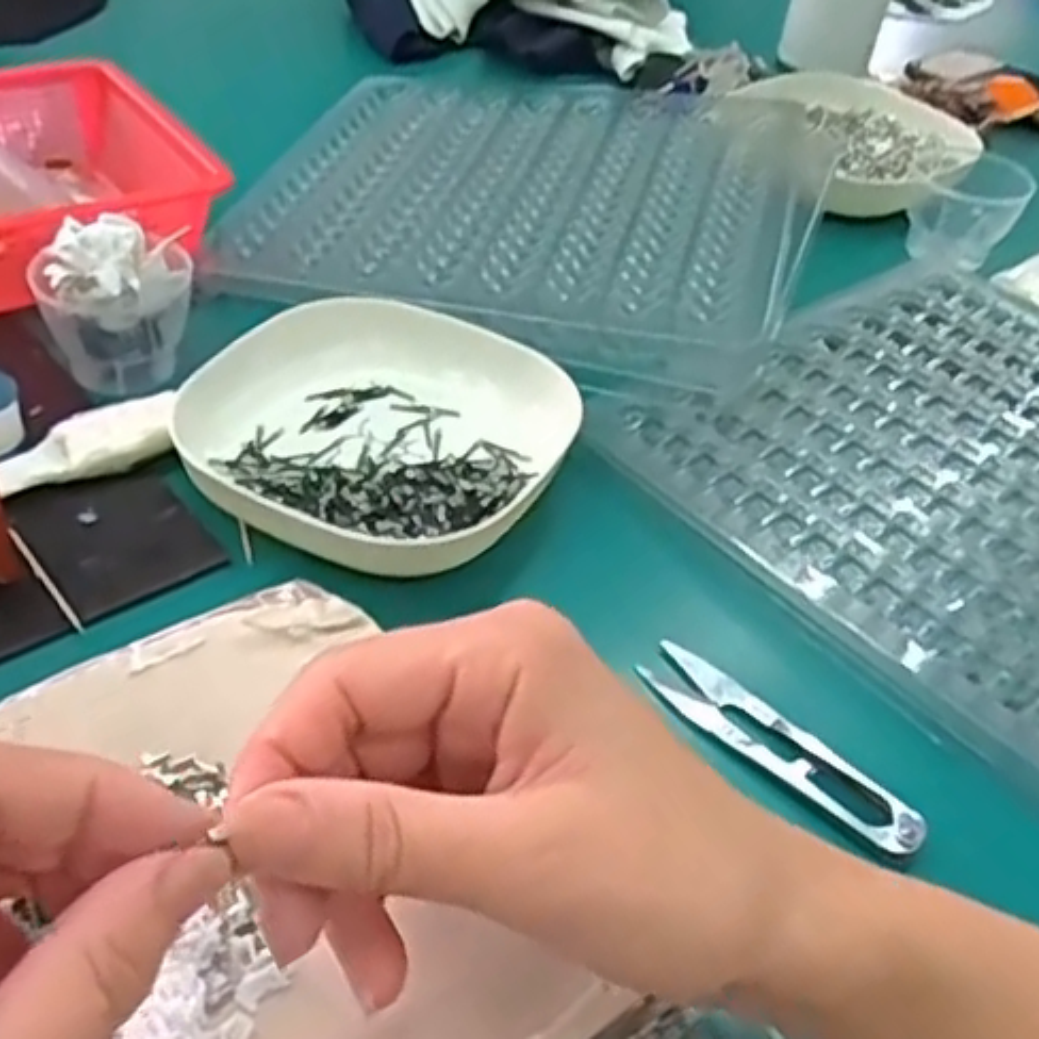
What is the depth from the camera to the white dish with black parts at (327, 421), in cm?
48.0
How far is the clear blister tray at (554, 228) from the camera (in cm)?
62.8
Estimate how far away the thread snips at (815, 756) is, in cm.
38.9
